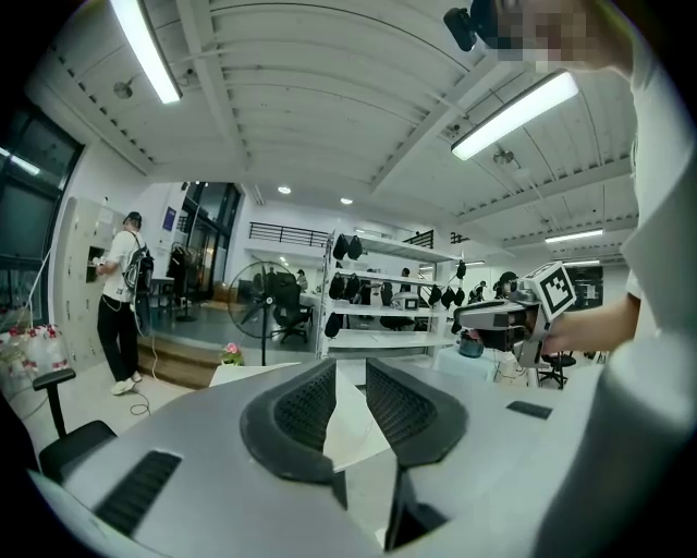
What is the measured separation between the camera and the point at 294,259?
610.5 cm

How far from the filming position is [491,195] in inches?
83.76

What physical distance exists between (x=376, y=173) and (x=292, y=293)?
2184mm

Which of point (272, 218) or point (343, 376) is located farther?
point (272, 218)

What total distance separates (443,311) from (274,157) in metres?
3.29

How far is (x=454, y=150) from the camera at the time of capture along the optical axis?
3.899 feet

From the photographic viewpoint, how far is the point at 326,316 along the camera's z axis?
65.72 inches

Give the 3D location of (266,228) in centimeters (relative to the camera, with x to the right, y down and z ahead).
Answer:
(-329.9, -199.3, 591.6)

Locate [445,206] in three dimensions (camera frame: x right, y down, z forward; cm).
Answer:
(189.4, -143.6, 283.8)

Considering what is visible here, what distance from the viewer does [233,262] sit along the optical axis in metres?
5.33

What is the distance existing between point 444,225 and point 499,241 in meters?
2.28

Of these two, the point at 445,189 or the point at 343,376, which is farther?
the point at 445,189

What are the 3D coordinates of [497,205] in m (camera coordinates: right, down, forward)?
(2.603, -1.305, 2.194)

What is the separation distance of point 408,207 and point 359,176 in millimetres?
1065

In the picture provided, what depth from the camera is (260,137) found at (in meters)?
1.50

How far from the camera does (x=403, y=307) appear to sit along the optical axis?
217.3 centimetres

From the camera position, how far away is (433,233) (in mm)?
3039

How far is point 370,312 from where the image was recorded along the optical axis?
1.82 metres

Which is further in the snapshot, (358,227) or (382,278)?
(358,227)

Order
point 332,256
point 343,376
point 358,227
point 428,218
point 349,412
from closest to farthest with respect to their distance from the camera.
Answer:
point 349,412, point 343,376, point 332,256, point 428,218, point 358,227

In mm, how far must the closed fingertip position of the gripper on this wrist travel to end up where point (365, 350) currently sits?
2725

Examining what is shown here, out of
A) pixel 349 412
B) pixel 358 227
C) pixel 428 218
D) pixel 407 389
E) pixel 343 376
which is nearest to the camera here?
pixel 407 389

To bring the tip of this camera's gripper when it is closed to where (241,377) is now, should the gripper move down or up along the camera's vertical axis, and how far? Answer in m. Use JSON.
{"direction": "down", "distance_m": 0.438}

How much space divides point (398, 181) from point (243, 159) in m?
2.29

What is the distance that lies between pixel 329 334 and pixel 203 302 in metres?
4.71

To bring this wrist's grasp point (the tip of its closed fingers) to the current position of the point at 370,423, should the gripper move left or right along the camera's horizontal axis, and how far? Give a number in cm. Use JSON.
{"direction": "right", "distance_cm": 7.0}

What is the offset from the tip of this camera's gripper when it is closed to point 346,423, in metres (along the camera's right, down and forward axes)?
(-0.020, 0.481, 0.382)
